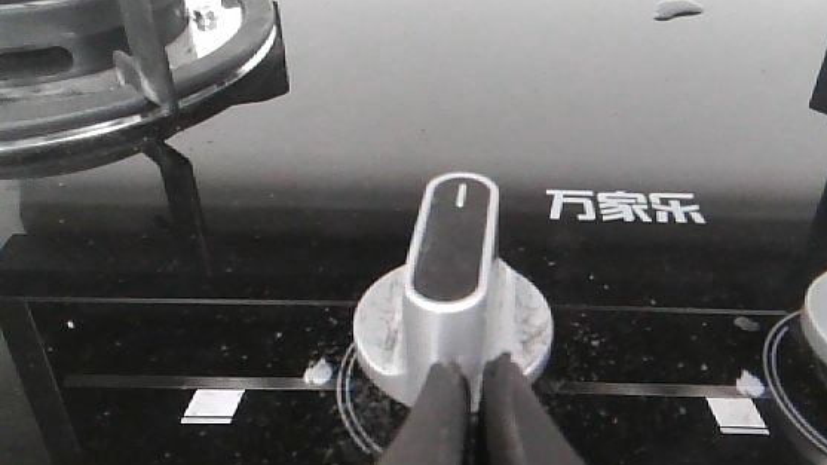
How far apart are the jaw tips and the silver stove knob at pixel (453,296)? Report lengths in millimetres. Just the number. 22
